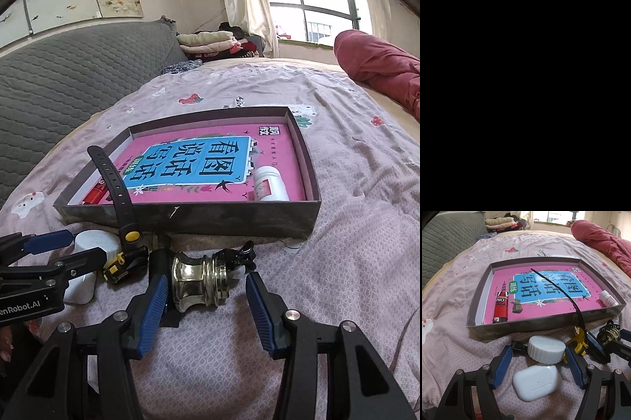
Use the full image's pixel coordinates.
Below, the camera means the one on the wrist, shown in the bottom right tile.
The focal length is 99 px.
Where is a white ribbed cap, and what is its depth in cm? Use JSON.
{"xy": [546, 351], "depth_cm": 10.8}
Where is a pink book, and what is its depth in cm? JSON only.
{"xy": [554, 301], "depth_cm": 18.4}
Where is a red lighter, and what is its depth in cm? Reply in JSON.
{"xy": [501, 309], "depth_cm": 15.4}
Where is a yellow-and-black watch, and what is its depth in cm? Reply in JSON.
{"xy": [580, 343], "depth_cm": 12.5}
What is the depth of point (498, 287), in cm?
20.6
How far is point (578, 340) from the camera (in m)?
0.130
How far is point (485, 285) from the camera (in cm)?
19.5
